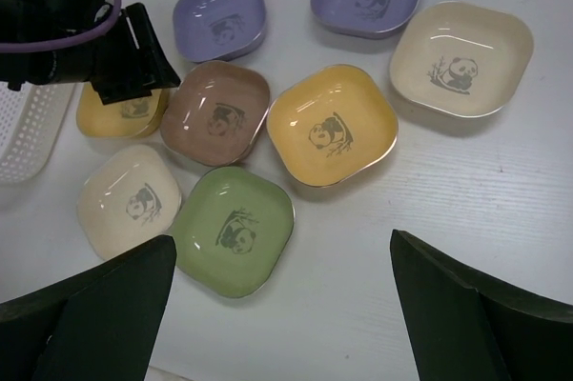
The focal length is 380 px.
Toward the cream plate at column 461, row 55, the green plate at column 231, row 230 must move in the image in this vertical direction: up.
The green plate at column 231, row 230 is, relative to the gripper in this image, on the left.
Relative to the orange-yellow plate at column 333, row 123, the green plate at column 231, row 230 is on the left in the image.
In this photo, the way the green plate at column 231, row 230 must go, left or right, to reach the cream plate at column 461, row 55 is right.
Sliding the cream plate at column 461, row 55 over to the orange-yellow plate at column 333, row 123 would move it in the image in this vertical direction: down.
